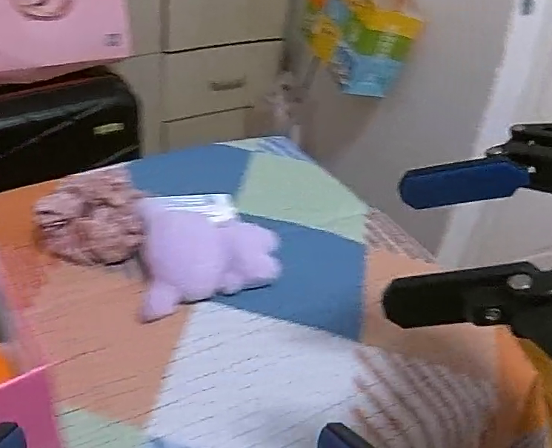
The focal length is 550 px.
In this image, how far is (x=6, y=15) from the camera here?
2.827 ft

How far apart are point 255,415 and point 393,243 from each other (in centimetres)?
23.2

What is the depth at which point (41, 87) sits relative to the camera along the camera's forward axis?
95.3cm

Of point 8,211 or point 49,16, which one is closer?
point 8,211

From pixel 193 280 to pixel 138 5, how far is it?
929mm

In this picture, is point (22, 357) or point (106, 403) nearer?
point (22, 357)

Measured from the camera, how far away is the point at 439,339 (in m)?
0.409

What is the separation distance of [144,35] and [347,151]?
0.536 m

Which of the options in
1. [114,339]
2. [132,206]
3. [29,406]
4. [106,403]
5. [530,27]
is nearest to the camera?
[29,406]

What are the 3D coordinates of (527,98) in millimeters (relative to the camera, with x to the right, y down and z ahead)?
(472, -242, 937)

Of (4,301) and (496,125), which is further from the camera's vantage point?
(496,125)

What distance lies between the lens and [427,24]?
98.6 centimetres

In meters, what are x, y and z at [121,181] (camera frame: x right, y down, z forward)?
(-0.121, -0.035, 0.427)

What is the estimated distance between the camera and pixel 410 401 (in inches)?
14.02

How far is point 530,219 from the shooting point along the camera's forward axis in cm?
117.1

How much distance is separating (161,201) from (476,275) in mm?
338

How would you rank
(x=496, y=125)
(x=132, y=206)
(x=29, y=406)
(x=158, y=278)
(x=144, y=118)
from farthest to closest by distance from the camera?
(x=144, y=118)
(x=496, y=125)
(x=132, y=206)
(x=158, y=278)
(x=29, y=406)

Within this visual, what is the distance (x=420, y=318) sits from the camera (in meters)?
0.172

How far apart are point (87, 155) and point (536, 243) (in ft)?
3.378

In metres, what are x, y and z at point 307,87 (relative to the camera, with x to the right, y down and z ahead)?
(0.088, -0.352, 1.398)

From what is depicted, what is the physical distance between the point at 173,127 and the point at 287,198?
0.902m

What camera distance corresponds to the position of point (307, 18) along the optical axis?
1.156m

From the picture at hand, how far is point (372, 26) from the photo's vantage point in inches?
38.23
